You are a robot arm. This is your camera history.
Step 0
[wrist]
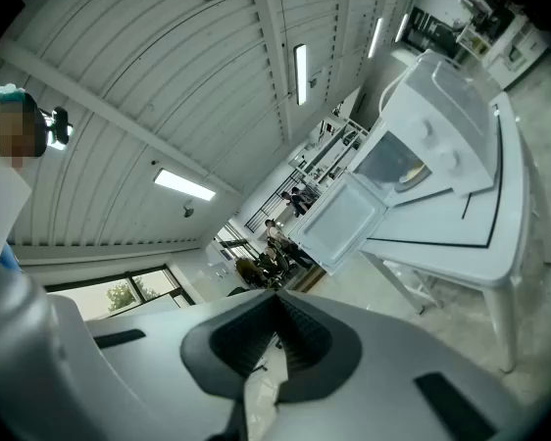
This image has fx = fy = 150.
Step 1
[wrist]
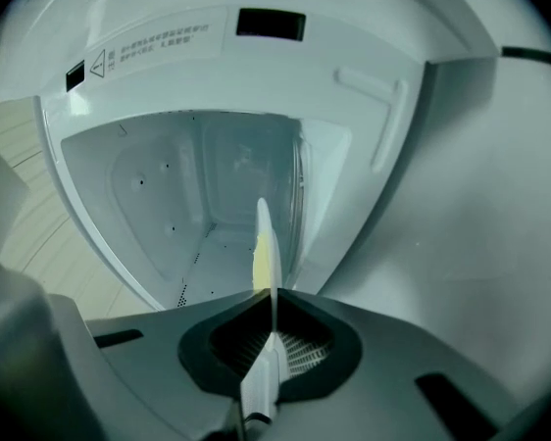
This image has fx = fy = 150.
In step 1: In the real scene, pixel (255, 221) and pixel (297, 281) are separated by 0.30 metres, point to point.
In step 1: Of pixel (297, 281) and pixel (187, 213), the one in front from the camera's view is pixel (297, 281).
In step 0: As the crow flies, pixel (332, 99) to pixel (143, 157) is 4.36 metres.
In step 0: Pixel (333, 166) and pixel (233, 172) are 2.19 metres apart.
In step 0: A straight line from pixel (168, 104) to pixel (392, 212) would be 2.10 metres long.
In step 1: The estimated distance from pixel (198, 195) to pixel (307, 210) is 0.29 metres.
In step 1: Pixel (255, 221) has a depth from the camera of 0.40 metres.
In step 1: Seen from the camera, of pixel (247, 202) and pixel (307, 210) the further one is pixel (247, 202).
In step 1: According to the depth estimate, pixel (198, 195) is 0.31 metres from the camera.
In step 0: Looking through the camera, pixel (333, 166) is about 3.01 metres away.
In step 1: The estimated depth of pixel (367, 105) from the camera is 0.04 metres.
